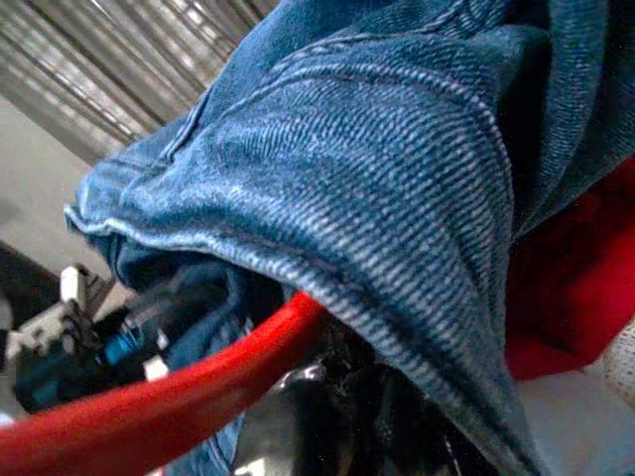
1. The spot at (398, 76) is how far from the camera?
The depth of the spot at (398, 76) is 0.064 m.
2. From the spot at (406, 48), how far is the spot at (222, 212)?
The estimated distance from the spot at (222, 212) to the spot at (406, 48) is 0.041 m.
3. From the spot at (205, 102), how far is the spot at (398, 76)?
The spot at (398, 76) lies at a distance from the spot at (205, 102) of about 0.079 m.
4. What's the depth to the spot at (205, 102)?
From the lens, the spot at (205, 102) is about 0.125 m away.
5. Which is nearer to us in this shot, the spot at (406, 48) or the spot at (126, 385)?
Between the spot at (126, 385) and the spot at (406, 48), the nearer to the camera turns out to be the spot at (406, 48).
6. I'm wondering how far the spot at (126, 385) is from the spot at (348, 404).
The spot at (126, 385) lies at a distance from the spot at (348, 404) of about 0.163 m.
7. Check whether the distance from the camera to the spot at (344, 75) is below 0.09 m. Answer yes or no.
yes
